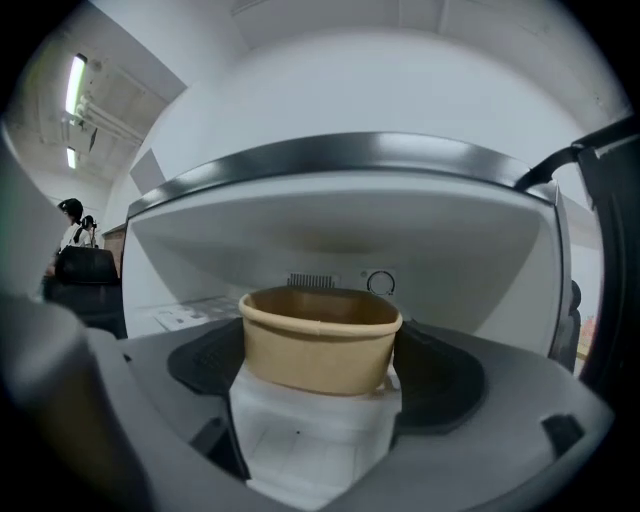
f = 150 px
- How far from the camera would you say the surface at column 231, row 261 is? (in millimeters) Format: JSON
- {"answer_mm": 288}
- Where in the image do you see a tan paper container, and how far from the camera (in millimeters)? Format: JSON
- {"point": [320, 341], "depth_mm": 61}
